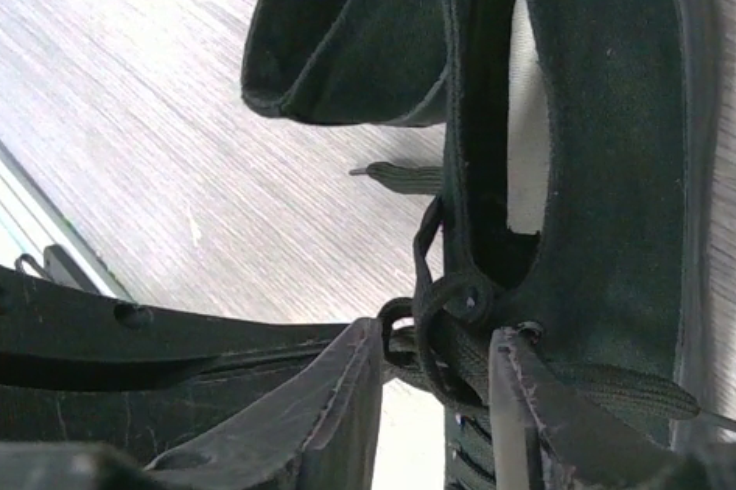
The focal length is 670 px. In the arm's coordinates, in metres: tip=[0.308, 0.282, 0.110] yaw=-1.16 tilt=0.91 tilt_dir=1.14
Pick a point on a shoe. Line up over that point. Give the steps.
Shoe: pixel (592, 283)
Spot straight below the gripper: (513, 300)
Gap right in the picture ≈ 0.012 m
Gap up in the picture ≈ 0.003 m
Picture right, in the arm's axes = (cos(yaw), sin(yaw)) = (cos(-1.16), sin(-1.16)) = (0.399, -0.917)
Picture up, in the arm's axes = (-sin(yaw), cos(yaw)) = (0.917, 0.399)
Move = gap right × picture right + gap up × picture up = 0.012 × (0.399, -0.917) + 0.003 × (0.917, 0.399) = (0.008, -0.010) m
Goal = tip + move = (0.308, 0.282) + (0.008, -0.010) = (0.316, 0.272) m
Distance to move = √(0.008² + (-0.010)²) = 0.013 m
Already lined up (within 0.02 m)? 0.013 < 0.02, so yes
